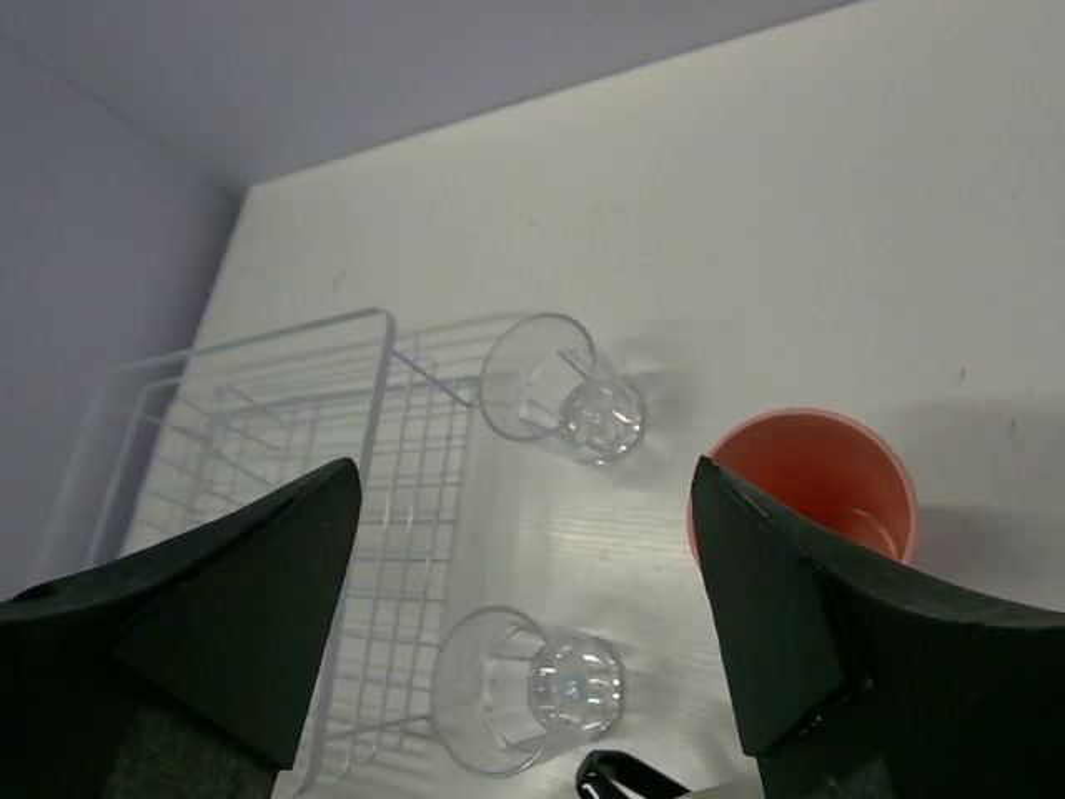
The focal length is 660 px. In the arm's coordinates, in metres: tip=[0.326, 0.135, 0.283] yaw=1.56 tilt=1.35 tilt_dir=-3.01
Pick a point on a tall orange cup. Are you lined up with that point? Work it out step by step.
Tall orange cup: at (819, 461)
Spot straight below the gripper: (803, 609)
Offset right in the image ≈ 0.033 m
Offset up in the image ≈ 0.056 m
Image right, in the arm's axes = (cos(yaw), sin(yaw)) = (cos(1.56), sin(1.56)) = (0.011, 1.000)
Image up, in the arm's axes = (-sin(yaw), cos(yaw)) = (-1.000, 0.011)
Move = offset right · image right + offset up · image up = 0.033 · (0.011, 1.000) + 0.056 · (-1.000, 0.011) = (-0.056, 0.034) m
Target = tip + move = (0.326, 0.135) + (-0.056, 0.034) = (0.270, 0.169) m
Distance to move = √((-0.056)² + 0.034²) = 0.066 m
Lined up (within 0.02 m)? 0.066 ≥ 0.02, so no
